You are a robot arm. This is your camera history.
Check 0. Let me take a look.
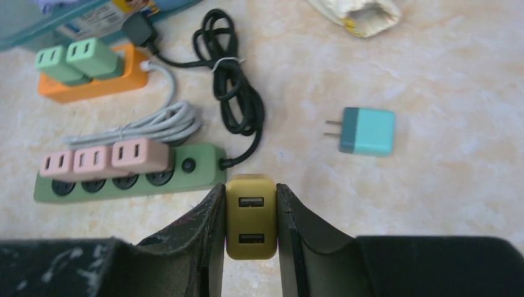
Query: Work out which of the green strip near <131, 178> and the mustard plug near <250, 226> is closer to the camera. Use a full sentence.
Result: Of the green strip near <131, 178> and the mustard plug near <250, 226>, the camera is closer to the mustard plug.
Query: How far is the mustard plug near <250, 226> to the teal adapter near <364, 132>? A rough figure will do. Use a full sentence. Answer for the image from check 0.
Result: The actual distance between the mustard plug near <250, 226> and the teal adapter near <364, 132> is close to 160 mm.
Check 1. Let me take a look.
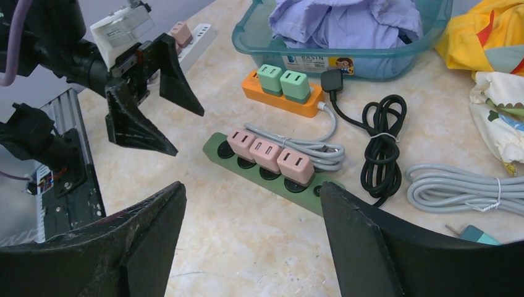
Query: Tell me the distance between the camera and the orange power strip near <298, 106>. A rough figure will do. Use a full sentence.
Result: The depth of the orange power strip near <298, 106> is 458 mm.
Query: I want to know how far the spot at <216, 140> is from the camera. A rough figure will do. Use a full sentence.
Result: In camera coordinates, the spot at <216, 140> has a depth of 464 mm.
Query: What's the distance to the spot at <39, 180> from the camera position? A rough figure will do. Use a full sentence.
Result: From the viewpoint of this photo, the spot at <39, 180> is 593 mm away.
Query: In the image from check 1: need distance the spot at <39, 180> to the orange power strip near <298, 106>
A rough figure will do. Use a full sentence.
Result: The distance separating the spot at <39, 180> and the orange power strip near <298, 106> is roughly 596 mm.
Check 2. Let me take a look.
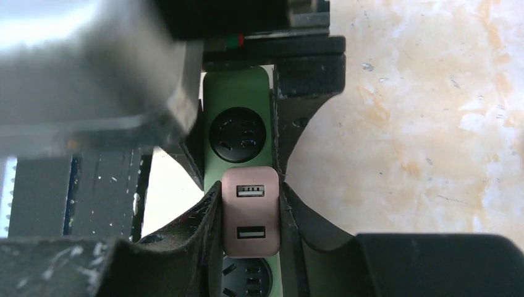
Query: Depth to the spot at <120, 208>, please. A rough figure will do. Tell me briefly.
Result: The spot at <120, 208> is at a depth of 229 mm.
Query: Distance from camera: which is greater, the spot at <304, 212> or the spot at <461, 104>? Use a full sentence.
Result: When the spot at <304, 212> and the spot at <461, 104> are compared by camera distance, the farther is the spot at <461, 104>.
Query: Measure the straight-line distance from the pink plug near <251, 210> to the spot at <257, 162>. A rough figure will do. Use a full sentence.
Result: The straight-line distance between the pink plug near <251, 210> and the spot at <257, 162> is 51 mm.
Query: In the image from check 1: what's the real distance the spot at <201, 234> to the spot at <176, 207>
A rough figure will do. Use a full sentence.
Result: The distance of the spot at <201, 234> from the spot at <176, 207> is about 299 mm.
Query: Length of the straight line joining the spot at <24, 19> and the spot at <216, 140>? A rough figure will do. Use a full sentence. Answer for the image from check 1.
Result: The distance from the spot at <24, 19> to the spot at <216, 140> is 279 mm.
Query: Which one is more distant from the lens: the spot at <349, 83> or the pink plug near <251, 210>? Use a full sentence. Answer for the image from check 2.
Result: Between the spot at <349, 83> and the pink plug near <251, 210>, the more distant from the lens is the spot at <349, 83>.
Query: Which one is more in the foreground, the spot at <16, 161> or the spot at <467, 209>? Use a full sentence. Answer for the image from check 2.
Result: Measured from the camera, the closer of the spot at <16, 161> and the spot at <467, 209> is the spot at <467, 209>.
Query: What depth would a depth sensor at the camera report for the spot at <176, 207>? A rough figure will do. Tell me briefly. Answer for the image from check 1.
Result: The spot at <176, 207> is at a depth of 131 mm.
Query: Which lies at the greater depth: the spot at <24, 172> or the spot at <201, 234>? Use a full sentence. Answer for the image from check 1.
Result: Out of the spot at <24, 172> and the spot at <201, 234>, the one further from the camera is the spot at <24, 172>.
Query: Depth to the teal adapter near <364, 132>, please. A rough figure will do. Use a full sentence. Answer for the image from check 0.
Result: The depth at the teal adapter near <364, 132> is 243 mm.
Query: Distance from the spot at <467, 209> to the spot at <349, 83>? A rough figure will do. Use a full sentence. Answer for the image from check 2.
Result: The spot at <349, 83> and the spot at <467, 209> sit about 128 mm from each other.
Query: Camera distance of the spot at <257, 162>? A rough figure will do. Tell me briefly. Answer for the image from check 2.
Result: The spot at <257, 162> is at a depth of 164 mm.
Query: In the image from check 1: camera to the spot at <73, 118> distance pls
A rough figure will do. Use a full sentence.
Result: Relative to the camera, the spot at <73, 118> sits at a depth of 696 mm.
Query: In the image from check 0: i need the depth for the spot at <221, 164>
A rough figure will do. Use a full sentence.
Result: The spot at <221, 164> appears at a camera distance of 282 mm.
